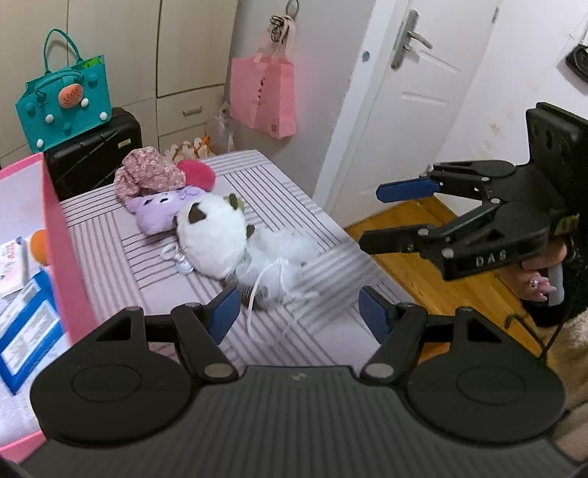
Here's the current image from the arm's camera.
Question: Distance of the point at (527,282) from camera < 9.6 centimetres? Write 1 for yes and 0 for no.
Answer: 0

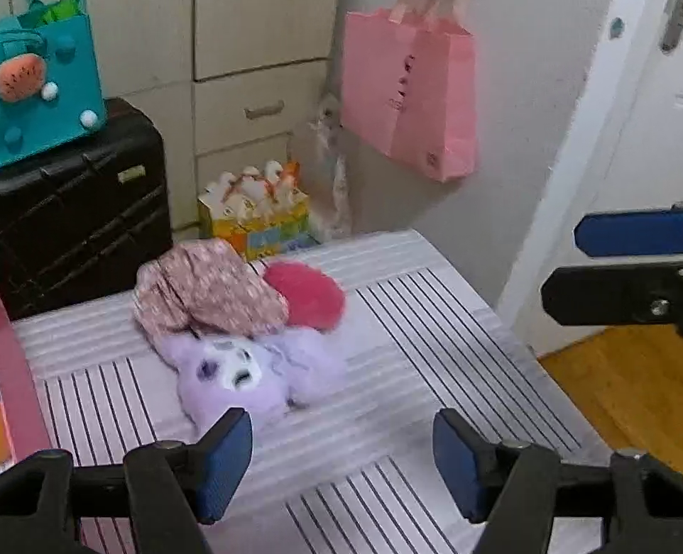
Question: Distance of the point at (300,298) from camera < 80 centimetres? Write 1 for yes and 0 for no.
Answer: 1

